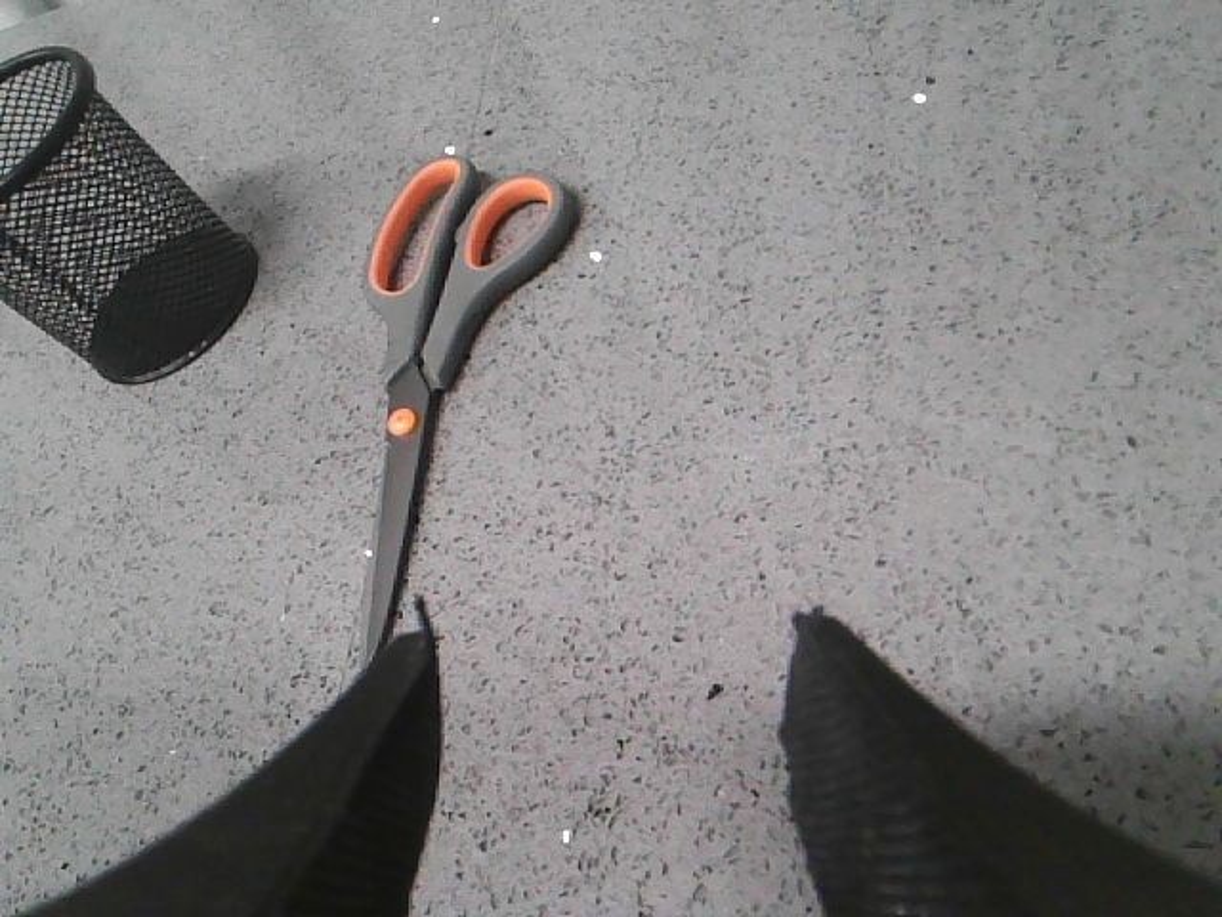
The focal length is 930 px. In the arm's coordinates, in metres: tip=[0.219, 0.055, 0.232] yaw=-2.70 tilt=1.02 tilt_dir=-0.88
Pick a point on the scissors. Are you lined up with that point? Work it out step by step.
Scissors: pixel (434, 310)
Where the gripper would land, going straight down: (828, 864)
Offset right in the picture ≈ -0.108 m
Offset up in the picture ≈ 0.190 m
Picture right, in the arm's axes = (cos(yaw), sin(yaw)) = (cos(-2.70), sin(-2.70)) = (-0.904, -0.427)
Picture up, in the arm's axes = (-sin(yaw), cos(yaw)) = (0.427, -0.904)
Move = offset right * picture right + offset up * picture up = -0.108 * (-0.904, -0.427) + 0.190 * (0.427, -0.904) = (0.179, -0.126) m
New position = tip + move = (0.219, 0.055) + (0.179, -0.126) = (0.398, -0.071) m
Length of the move = sqrt(0.179^2 + (-0.126)^2) = 0.219 m
Lined up (within 0.02 m)? 0.219 >= 0.02, so no
